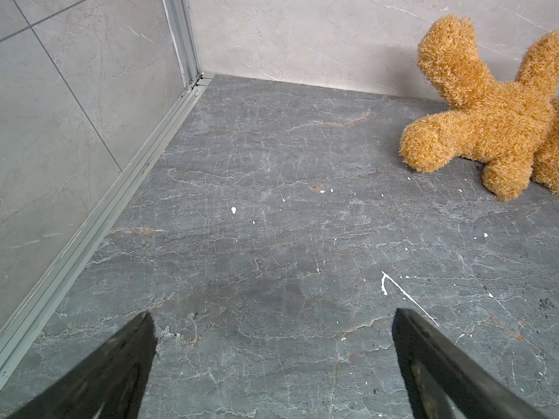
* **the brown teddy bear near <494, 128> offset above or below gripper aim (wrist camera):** 0.6cm up
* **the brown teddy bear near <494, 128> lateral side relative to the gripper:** right
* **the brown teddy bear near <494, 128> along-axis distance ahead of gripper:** 28.1cm
